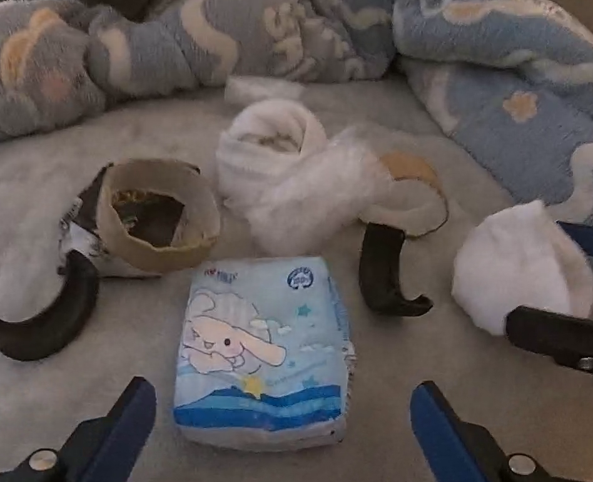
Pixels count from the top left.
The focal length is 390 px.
[request] Answer this for the image: point (192, 189) closer to the camera than point (447, 422)?
[reply] no
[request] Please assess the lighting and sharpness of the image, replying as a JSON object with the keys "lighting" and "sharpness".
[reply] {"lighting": "dim", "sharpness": "somewhat soft"}
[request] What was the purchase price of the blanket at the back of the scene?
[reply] The photo cannot show its price.
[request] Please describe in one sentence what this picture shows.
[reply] The picture shows a light blue cartoon-printed pack, rolls of tape, white fabric-like items and dark gripper parts on a soft grey surface, with a patterned blue blanket behind them.
[request] How far does the camera sit from the blue cartoon tissue pack at (260, 355)? Use a full sentence.
[reply] In this image, the depth of the blue cartoon tissue pack at (260, 355) is roughly 0.124 metres.
[request] Tell me the distance from the camera to point (138, 189). Use a full sentence.
[reply] The distance between the camera and point (138, 189) comes out to 0.161 metres.
[request] The rumpled blue-and-white blanket at (470, 30) — depth? Use a full sentence.
[reply] Seen from the camera, the rumpled blue-and-white blanket at (470, 30) lies at a depth of 0.268 metres.
